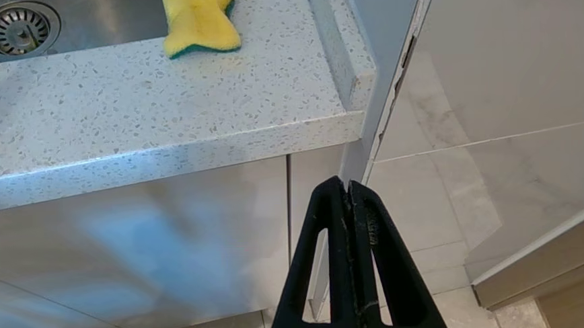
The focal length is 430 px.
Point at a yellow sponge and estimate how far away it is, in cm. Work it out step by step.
Location: (199, 9)
Endpoints: (165, 13), (230, 7)
Size in the image = √((230 − 165)² + (13 − 7)²) = 65 px
Actual size ≈ 4.9 cm
Distance = focal length × actual size ÷ size in the image = 430 × 4.9 ÷ 65 = 32.4 cm
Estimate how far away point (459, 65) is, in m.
0.265
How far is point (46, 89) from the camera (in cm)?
30.4
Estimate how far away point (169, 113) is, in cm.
29.6
